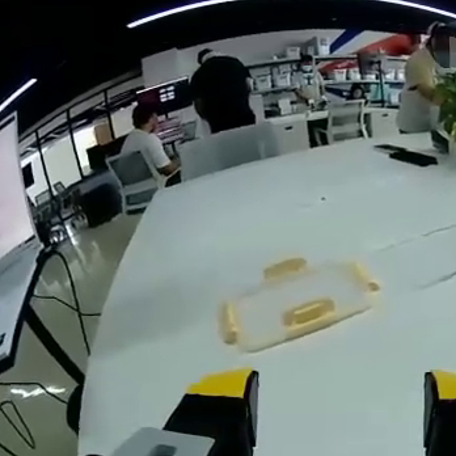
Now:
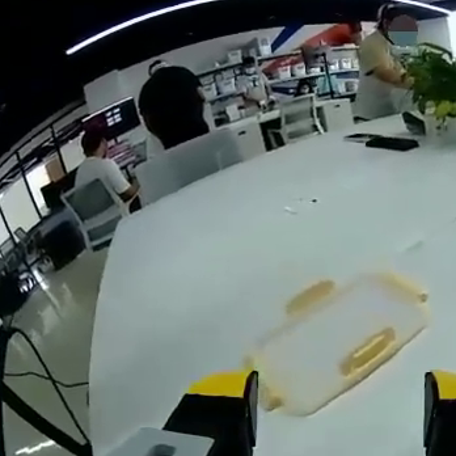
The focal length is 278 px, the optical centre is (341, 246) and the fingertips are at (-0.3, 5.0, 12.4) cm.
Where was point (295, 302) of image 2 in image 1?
[271, 269]
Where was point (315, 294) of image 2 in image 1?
[287, 267]
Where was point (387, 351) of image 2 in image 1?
[326, 319]
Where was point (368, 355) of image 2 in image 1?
[308, 316]
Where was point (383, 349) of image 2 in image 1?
[322, 315]
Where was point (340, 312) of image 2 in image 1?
[302, 286]
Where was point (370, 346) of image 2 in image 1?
[309, 308]
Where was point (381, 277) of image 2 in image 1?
[346, 265]
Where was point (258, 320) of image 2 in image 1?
[243, 281]
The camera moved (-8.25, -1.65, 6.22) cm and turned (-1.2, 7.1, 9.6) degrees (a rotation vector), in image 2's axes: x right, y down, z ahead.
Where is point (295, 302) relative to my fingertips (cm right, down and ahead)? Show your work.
Same point in image 1: (271, 269)
Lens distortion: small
Without the rotation = (271, 269) rotated by (1.2, -7.1, -9.6) degrees = (238, 279)
Disparity in x = 238 − 295 = -57 px
Pixels from centre = 238 − 341 = -103 px
Depth = (focal length × move right − pixels from centre × move ahead) ÷ disparity = (278 × (-8.25) − (-103) × 6.22) ÷ (-57) = (-2293.5 − (-640.66)) ÷ (-57) = -1652.84 ÷ (-57) = 29.0 cm
Right of the camera = (x − centre x) × depth ÷ focal length = (295 − 341) × 29.0 ÷ 278 = -4.8 cm
Down from the camera = (y − centre y) × depth ÷ focal length = (302 − 246) × 29.0 ÷ 278 = 5.8 cm
Offset = (right, down, depth) − fingertips = (-4.8, 5.8, 29.0) − (-0.3, 5.0, 12.4) = (-4.5, 0.8, 16.6) cm
Would the fingertips close on that exact spot? no
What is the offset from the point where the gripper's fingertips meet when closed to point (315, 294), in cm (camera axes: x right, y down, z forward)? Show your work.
Same point in image 1: (287, 267)
Lens distortion: small
Without the rotation = (287, 267) rotated by (1.2, -7.1, -9.6) degrees = (254, 274)
Disparity in x = 254 − 315 = -61 px
Pixels from centre = 254 − 341 = -87 px
Depth = (focal length × move right − pixels from centre × move ahead) ÷ disparity = (278 × (-8.25) − (-87) × 6.22) ÷ (-61) = (-2293.5 − (-541.14)) ÷ (-61) = -1752.36 ÷ (-61) = 28.7 cm
Right of the camera = (x − centre x) × depth ÷ focal length = (315 − 341) × 28.7 ÷ 278 = -2.7 cm
Down from the camera = (y − centre y) × depth ÷ focal length = (294 − 246) × 28.7 ÷ 278 = 5.0 cm
Offset = (right, down, depth) − fingertips = (-2.7, 5.0, 28.7) − (-0.3, 5.0, 12.4) = (-2.4, 0.0, 16.3) cm
Would the fingertips close on that exact spot? no
